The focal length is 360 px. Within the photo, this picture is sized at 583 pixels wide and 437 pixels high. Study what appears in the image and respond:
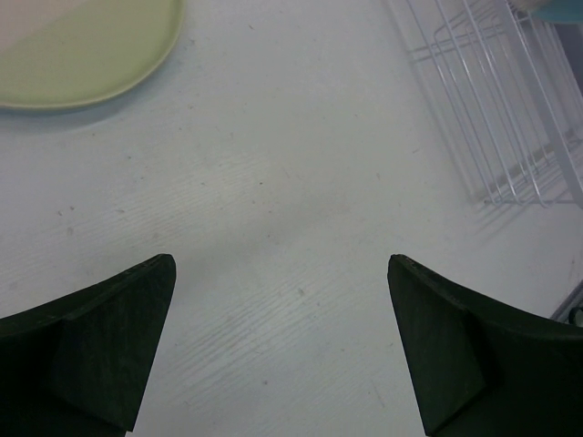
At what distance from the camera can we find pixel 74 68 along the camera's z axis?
0.811 feet

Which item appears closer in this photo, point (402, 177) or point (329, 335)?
point (329, 335)

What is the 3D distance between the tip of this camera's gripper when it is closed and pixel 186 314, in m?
0.144

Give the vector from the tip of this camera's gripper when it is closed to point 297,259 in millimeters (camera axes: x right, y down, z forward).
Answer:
(9, 14, 158)

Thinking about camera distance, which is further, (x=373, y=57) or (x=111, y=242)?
(x=373, y=57)

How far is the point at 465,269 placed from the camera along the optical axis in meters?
0.396

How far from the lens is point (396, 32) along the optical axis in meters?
0.400

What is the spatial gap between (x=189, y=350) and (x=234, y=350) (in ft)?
0.113

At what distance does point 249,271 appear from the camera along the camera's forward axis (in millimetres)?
287

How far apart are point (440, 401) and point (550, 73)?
621mm

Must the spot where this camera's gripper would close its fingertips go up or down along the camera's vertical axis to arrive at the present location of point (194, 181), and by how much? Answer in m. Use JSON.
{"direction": "up", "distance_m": 0.049}

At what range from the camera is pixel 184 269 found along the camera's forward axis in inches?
10.44

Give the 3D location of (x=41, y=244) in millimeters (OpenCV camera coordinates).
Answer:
(-164, 14, 228)

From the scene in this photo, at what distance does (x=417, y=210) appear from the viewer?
1.235ft

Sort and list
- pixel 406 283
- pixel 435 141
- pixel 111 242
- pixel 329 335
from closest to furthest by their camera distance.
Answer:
pixel 406 283 → pixel 111 242 → pixel 329 335 → pixel 435 141

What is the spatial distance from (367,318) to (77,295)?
27.4 cm

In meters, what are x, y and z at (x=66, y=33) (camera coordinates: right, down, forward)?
(-0.163, -0.136, 0.251)

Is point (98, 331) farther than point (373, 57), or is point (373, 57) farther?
point (373, 57)

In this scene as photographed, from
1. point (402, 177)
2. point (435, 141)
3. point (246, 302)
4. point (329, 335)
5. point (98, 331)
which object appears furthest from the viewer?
point (435, 141)

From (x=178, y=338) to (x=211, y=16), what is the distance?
26.5cm

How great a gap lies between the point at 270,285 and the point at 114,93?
18.0cm

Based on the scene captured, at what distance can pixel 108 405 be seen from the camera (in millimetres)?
98

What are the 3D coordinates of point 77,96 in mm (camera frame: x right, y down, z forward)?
(-144, -84, 235)

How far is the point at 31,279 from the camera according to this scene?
223mm

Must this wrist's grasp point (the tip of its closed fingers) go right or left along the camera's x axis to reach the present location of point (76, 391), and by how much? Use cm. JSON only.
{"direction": "left", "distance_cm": 4.6}

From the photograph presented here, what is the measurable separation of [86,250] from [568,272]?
1.886 feet

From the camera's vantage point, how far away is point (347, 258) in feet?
1.083
